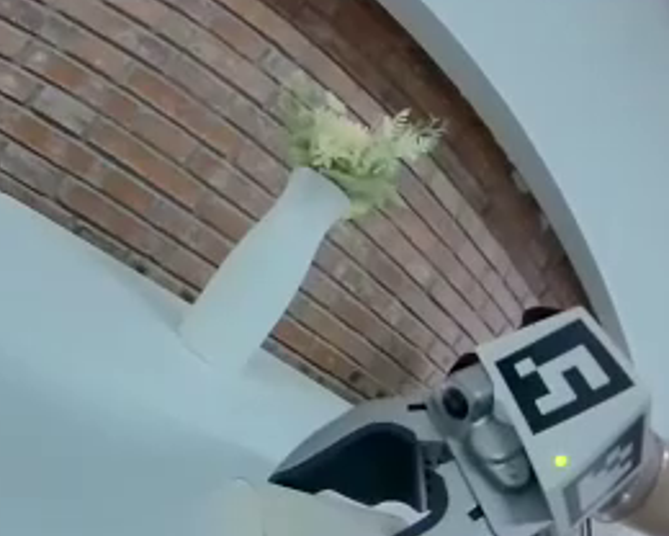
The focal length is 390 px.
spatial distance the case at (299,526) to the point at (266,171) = 69.0 cm
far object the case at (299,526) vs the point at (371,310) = the point at (371,310)
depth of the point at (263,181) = 77.6 cm
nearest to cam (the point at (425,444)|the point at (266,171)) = the point at (425,444)
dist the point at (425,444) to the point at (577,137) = 99.5 cm
